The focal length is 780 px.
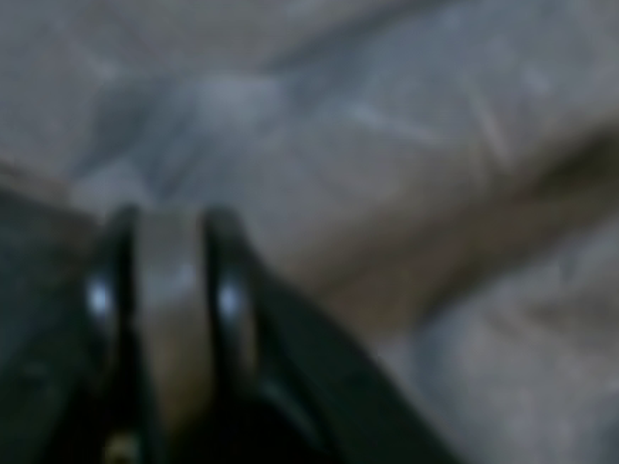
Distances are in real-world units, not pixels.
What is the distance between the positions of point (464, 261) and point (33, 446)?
11.0cm

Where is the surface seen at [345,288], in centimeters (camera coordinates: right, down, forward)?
(0.7, 1.1, 15.4)

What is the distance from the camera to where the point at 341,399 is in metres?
0.079

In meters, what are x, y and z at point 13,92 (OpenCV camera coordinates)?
(-0.060, -0.028, 0.156)

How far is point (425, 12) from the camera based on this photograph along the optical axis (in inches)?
6.66

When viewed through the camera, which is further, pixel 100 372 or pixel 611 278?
pixel 611 278

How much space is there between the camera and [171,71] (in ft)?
0.529

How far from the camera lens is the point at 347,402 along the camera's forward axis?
3.11 inches

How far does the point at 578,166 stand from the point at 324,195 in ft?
0.171

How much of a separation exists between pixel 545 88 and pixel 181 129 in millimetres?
69

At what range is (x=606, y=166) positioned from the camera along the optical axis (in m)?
0.165

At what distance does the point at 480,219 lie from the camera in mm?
159

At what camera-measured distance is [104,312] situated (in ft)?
0.293

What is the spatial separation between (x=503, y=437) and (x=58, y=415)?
103 millimetres

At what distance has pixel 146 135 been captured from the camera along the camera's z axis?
15.8 cm

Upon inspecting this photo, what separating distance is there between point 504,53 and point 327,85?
0.110 feet

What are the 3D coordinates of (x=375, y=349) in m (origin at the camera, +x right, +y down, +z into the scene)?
(0.013, 0.024, 0.161)

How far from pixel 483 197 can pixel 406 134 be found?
0.020 metres

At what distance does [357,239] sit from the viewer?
14.7 centimetres

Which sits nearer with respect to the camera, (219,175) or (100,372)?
(100,372)
